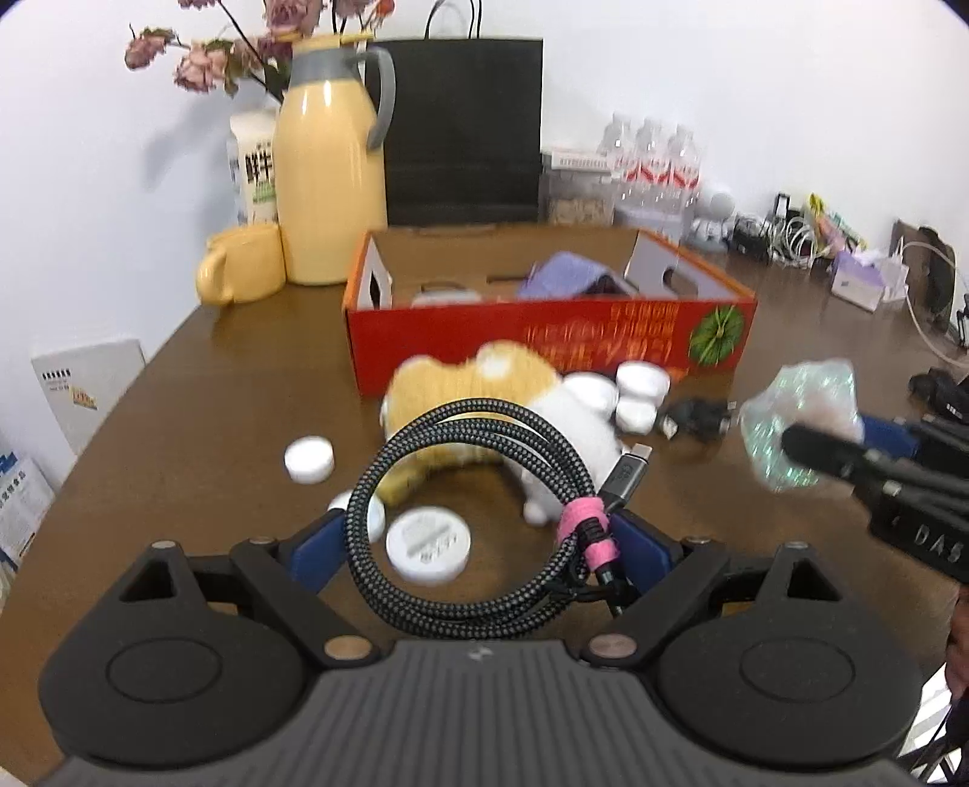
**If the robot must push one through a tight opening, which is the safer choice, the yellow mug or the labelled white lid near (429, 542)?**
the labelled white lid

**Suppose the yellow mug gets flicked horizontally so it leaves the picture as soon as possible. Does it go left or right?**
left

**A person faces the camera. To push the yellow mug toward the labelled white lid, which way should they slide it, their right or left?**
left

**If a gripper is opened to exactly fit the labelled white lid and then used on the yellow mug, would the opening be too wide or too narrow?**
too narrow

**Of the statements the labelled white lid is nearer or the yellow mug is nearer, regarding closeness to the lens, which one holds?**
the labelled white lid is nearer

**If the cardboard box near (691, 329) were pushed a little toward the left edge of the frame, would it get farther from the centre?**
no

